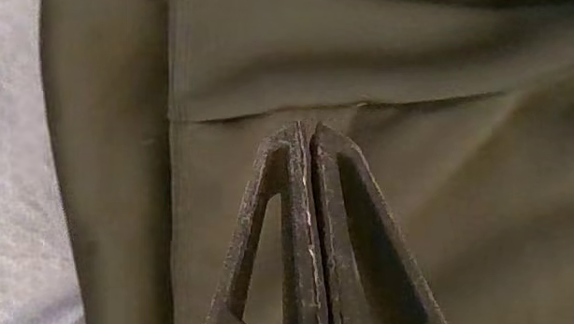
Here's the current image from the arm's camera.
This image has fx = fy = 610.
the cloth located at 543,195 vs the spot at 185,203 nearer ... spot at 185,203
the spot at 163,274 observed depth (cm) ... 23.5
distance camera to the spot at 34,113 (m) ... 0.261
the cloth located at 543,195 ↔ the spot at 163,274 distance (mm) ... 196
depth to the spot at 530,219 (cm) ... 31.1
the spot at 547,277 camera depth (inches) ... 12.3
